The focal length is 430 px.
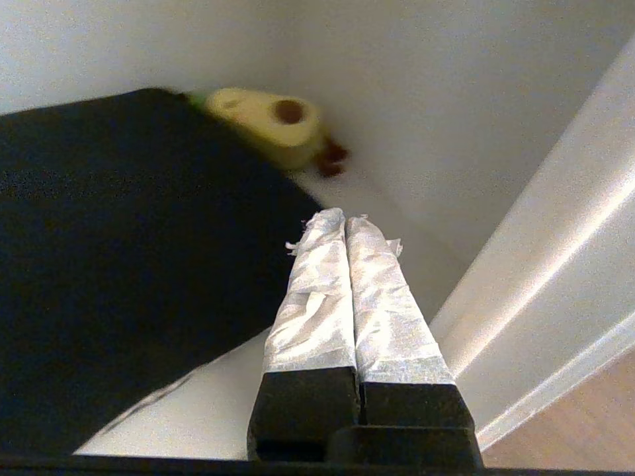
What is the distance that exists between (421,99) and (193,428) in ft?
1.606

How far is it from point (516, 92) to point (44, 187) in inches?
21.85

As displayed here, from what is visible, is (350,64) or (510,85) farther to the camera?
(350,64)

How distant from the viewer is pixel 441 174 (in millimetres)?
610

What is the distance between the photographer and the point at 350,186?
2.352ft

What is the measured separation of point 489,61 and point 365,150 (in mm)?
257

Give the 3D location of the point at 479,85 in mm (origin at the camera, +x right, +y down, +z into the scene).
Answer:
(190, -180, 519)

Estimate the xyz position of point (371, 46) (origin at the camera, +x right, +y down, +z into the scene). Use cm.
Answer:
(7.8, -28.0, 63.7)

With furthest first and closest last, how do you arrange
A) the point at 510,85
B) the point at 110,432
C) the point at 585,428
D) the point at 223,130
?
the point at 585,428
the point at 223,130
the point at 510,85
the point at 110,432

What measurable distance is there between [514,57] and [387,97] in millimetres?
200

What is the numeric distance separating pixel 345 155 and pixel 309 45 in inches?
7.63

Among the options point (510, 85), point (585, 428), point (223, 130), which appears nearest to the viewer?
point (510, 85)

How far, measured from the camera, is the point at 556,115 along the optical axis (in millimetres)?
461

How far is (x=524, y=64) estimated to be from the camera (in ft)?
1.542

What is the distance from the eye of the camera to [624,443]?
109.3 centimetres

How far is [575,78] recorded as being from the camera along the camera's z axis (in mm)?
437

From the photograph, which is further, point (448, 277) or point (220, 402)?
point (448, 277)

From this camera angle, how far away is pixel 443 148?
593 millimetres

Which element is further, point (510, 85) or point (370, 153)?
point (370, 153)

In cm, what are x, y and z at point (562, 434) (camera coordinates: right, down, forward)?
(60.2, 48.6, 107.4)

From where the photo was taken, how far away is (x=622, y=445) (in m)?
1.088

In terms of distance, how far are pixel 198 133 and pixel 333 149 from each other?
24.4 centimetres

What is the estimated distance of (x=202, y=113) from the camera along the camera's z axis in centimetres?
67.2
